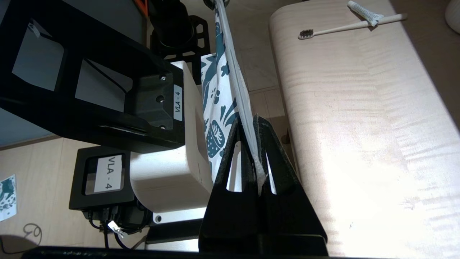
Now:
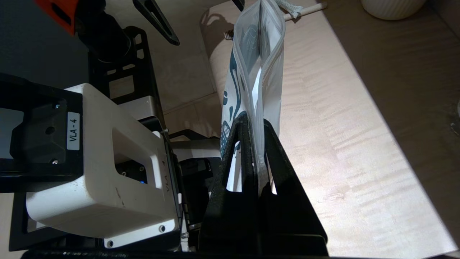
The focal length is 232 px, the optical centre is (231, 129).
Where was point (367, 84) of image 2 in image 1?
[445, 100]
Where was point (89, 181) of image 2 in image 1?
[188, 151]
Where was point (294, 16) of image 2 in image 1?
[373, 23]
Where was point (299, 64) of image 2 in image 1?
[372, 72]
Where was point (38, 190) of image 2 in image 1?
[143, 152]
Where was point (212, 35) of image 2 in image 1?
[283, 33]
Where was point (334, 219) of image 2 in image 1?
[401, 228]
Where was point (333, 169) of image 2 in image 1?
[403, 178]
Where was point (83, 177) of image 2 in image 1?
[184, 147]
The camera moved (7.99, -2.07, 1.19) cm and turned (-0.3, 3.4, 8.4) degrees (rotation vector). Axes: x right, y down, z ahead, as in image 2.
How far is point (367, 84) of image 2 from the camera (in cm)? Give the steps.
Match in image 1: (445, 100)
Lens distortion: small
Corrected for the turn = (445, 100) rotated by (0.3, -3.4, -8.4) degrees = (415, 72)
Parallax in x = 415 - 367 = 48 px
Pixels from centre = 415 - 231 = 184 px
Depth = (focal length * move right - pixels from centre * move ahead) / parallax = (232 * 7.99 - 184 * 1.19) / 48 = (1853.68 - 218.96) / 48 = 1634.72 / 48 = 34.1 cm
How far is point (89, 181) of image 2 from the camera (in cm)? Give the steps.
Match in image 1: (188, 151)
Lens distortion: small
Corrected for the turn = (188, 151) rotated by (0.3, -3.4, -8.4) degrees = (177, 157)
Parallax in x = 177 - 89 = 88 px
Pixels from centre = 177 - 231 = -54 px
Depth = (focal length * move right - pixels from centre * move ahead) / parallax = (232 * 7.99 - (-54) * 1.19) / 88 = (1853.68 - (-64.26)) / 88 = 1917.94 / 88 = 21.8 cm
